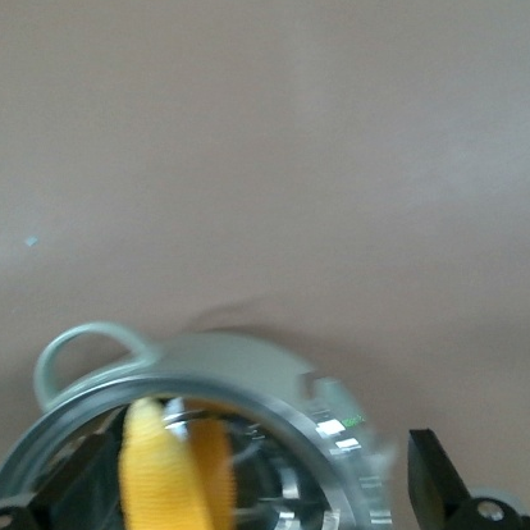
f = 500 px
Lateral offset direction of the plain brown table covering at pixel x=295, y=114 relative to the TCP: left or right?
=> For the plain brown table covering at pixel x=295, y=114, it's right.
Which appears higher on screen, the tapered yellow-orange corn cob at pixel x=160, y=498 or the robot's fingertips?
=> In the 2D image, the robot's fingertips appear higher than the tapered yellow-orange corn cob at pixel x=160, y=498.
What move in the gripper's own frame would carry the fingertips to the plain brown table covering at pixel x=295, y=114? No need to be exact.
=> The fingertips will meet the plain brown table covering at pixel x=295, y=114 after a gripper-frame move of 1 cm to the right, 15 cm up and 25 cm forward.
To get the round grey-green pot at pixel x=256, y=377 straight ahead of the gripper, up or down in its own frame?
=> To aim directly at the round grey-green pot at pixel x=256, y=377, the end effector must shift, in its own frame, down.
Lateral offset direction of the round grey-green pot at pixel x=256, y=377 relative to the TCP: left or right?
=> For the round grey-green pot at pixel x=256, y=377, it's left.
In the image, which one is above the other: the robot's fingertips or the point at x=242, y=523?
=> The robot's fingertips appear above the point at x=242, y=523 in the image.
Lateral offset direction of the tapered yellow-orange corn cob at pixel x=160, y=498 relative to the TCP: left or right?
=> For the tapered yellow-orange corn cob at pixel x=160, y=498, it's left.
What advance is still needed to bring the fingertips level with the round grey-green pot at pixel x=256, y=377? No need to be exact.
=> The round grey-green pot at pixel x=256, y=377: 13 cm.
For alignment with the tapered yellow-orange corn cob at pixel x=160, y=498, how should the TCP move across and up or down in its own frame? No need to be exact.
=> The sideways and vertical offset from the gripper's axis to the tapered yellow-orange corn cob at pixel x=160, y=498 is 6 cm to the left and 8 cm down.
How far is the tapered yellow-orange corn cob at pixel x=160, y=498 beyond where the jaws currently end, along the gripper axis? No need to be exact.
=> 8 cm from the fingertips.
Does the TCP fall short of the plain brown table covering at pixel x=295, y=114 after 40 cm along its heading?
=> Nope
